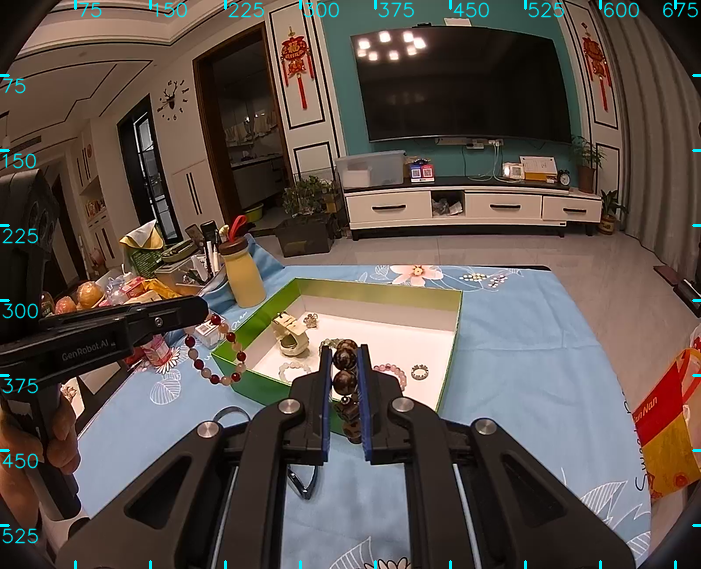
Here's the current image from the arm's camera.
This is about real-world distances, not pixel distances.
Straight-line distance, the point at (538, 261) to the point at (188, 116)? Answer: 10.9 feet.
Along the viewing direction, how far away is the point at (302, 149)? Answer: 6.7 feet.
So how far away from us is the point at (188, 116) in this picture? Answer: 6.7 feet.
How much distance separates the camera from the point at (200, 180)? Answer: 8.0 feet.
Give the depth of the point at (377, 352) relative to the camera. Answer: 1.2 feet.
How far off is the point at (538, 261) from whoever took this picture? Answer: 4.4 feet.
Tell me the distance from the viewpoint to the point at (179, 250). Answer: 2.1 feet.
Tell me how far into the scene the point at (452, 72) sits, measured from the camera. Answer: 4.6 feet.
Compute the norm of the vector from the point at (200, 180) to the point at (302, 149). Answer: 4.1 feet.
